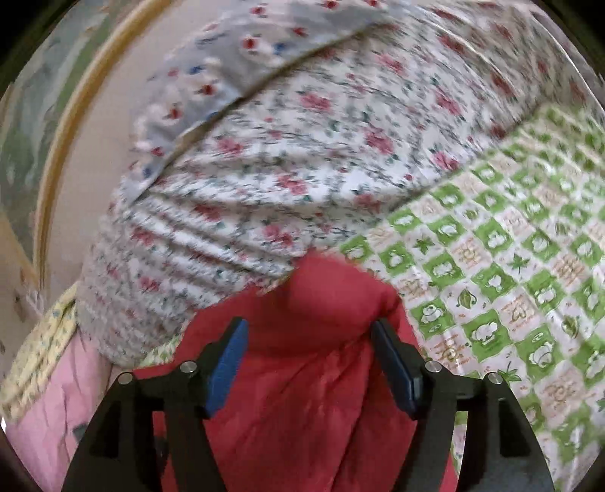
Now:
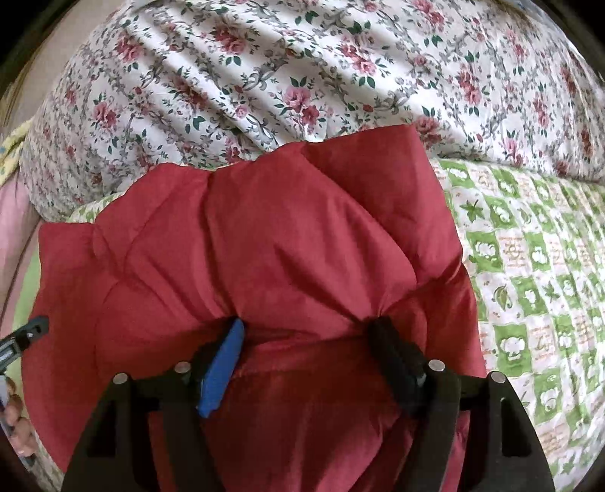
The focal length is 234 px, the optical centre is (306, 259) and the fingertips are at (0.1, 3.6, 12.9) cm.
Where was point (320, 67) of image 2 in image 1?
[272, 207]
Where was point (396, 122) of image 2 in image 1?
[343, 212]
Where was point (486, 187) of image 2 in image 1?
[431, 214]
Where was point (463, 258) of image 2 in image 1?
[425, 287]
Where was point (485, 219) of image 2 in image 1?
[435, 244]
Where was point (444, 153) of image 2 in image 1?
[392, 207]
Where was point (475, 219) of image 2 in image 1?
[427, 250]
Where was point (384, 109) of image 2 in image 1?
[329, 209]
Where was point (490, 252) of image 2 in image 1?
[447, 268]
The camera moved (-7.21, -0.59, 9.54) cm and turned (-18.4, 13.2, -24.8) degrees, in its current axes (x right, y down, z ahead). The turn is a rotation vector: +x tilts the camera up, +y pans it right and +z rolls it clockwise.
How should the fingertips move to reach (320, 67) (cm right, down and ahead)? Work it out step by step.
Same point in image 1: (272, 207)
Lens distortion: too large to triangulate
Depth ≈ 17.6 cm
Right of the camera ≈ 1.4 cm
Down from the camera ≈ -19.4 cm
From the fingertips = (right, down, depth) − fingertips = (1.4, -19.4, 17.6) − (0.1, 3.6, 12.9) = (1.3, -23.0, 4.7) cm
If I closed now, would that point be between the fingertips? no
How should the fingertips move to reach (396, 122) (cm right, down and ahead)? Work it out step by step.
Same point in image 1: (343, 212)
Lens distortion: too large to triangulate
Depth ≈ 21.5 cm
Right of the camera ≈ 10.1 cm
Down from the camera ≈ -15.4 cm
From the fingertips = (right, down, depth) − fingertips = (10.1, -15.4, 21.5) − (0.1, 3.6, 12.9) = (10.0, -19.0, 8.6) cm
If I closed now, would that point be between the fingertips? no
